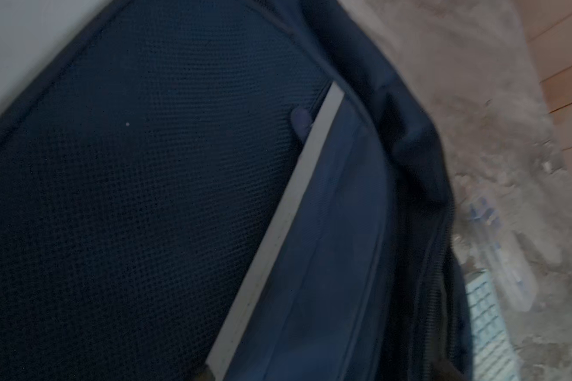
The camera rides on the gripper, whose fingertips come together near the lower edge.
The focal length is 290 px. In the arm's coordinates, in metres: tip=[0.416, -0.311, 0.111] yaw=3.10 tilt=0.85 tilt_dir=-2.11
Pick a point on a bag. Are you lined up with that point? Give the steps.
Bag: at (92, 225)
Spot straight below the gripper: (276, 355)
Error right in the image ≈ -0.073 m
Error up in the image ≈ 0.048 m
Image right, in the arm's axes = (cos(yaw), sin(yaw)) = (cos(3.10), sin(3.10)) = (-0.999, 0.042)
Image up, in the arm's axes = (-sin(yaw), cos(yaw)) = (-0.042, -0.999)
Move = error right × image right + error up × image up = -0.073 × (-0.999, 0.042) + 0.048 × (-0.042, -0.999) = (0.071, -0.051) m
Goal = tip + move = (0.416, -0.311) + (0.071, -0.051) = (0.487, -0.362) m
Length of the move = √(0.071² + (-0.051)²) = 0.087 m
Lined up (within 0.02 m)? 0.087 ≥ 0.02, so no
